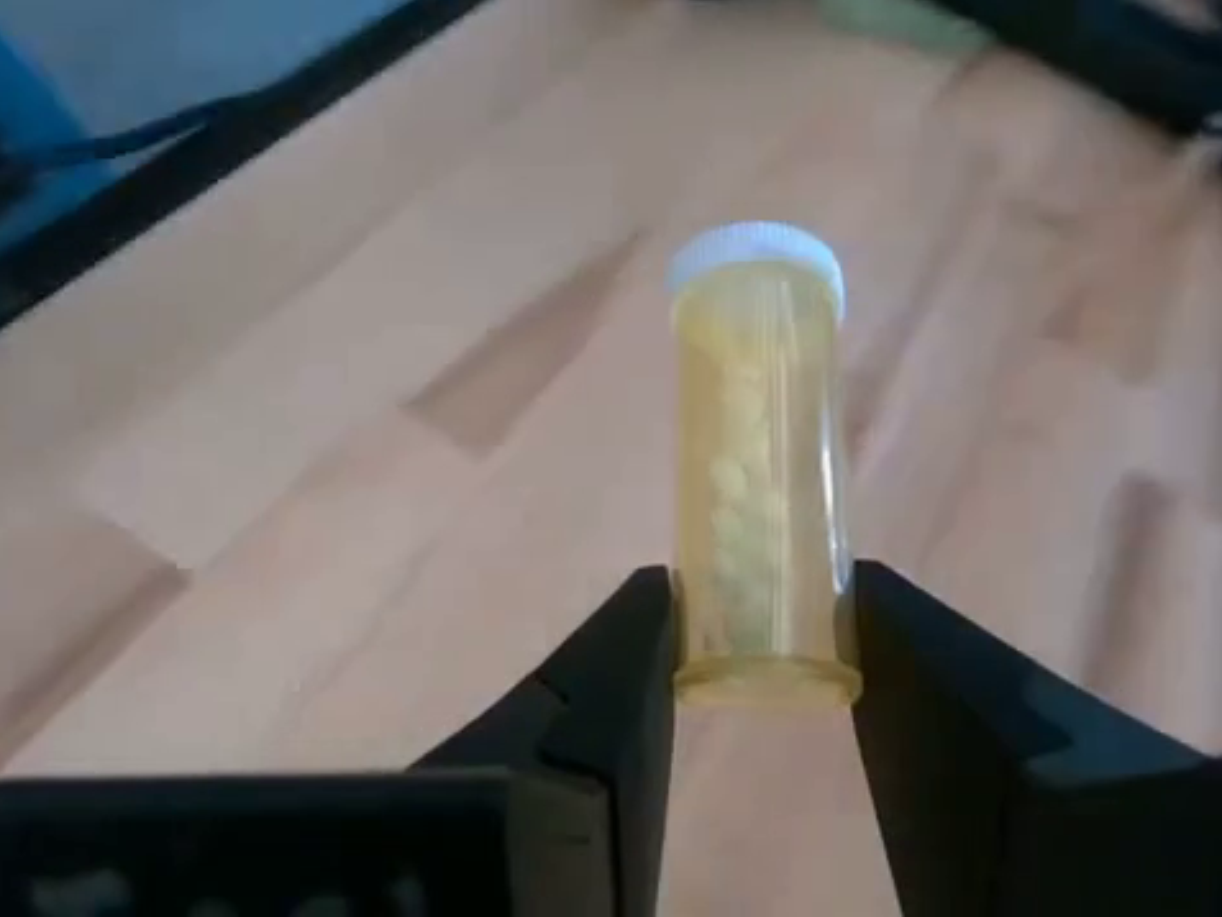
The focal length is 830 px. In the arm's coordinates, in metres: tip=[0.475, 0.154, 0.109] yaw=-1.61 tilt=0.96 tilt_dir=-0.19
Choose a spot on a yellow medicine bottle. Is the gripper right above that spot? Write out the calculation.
Yellow medicine bottle: pixel (754, 467)
Going straight down, the gripper lands at: (766, 596)
Gap right in the image ~ -0.005 m
Gap up in the image ~ 0.010 m
Image right, in the arm's axes = (cos(yaw), sin(yaw)) = (cos(-1.61), sin(-1.61)) = (-0.039, -0.999)
Image up, in the arm's axes = (-sin(yaw), cos(yaw)) = (0.999, -0.039)
Move = gap right * image right + gap up * image up = -0.005 * (-0.039, -0.999) + 0.010 * (0.999, -0.039) = (0.010, 0.005) m
Target = tip + move = (0.475, 0.154) + (0.010, 0.005) = (0.485, 0.159) m
Distance to move = sqrt(0.010**2 + 0.005**2) = 0.011 m
Lined up (within 0.02 m)? 0.011 < 0.02, so yes
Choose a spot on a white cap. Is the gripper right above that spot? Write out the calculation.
White cap: pixel (754, 254)
Going straight down, the gripper lands at: (766, 596)
Gap right in the image ~ -0.006 m
Gap up in the image ~ 0.043 m
Image right, in the arm's axes = (cos(yaw), sin(yaw)) = (cos(-1.61), sin(-1.61)) = (-0.039, -0.999)
Image up, in the arm's axes = (-sin(yaw), cos(yaw)) = (0.999, -0.039)
Move = gap right * image right + gap up * image up = -0.006 * (-0.039, -0.999) + 0.043 * (0.999, -0.039) = (0.043, 0.004) m
Target = tip + move = (0.475, 0.154) + (0.043, 0.004) = (0.518, 0.158) m
Distance to move = sqrt(0.043**2 + 0.004**2) = 0.043 m
Lined up (within 0.02 m)? 0.043 >= 0.02, so no
